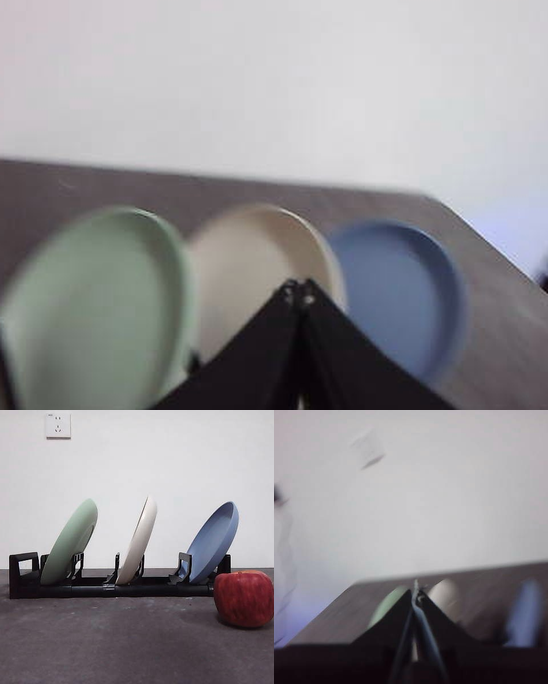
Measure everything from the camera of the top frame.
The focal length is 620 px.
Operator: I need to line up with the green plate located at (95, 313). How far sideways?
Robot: Left 15.2 centimetres
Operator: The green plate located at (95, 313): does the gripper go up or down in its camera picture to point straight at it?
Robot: Down
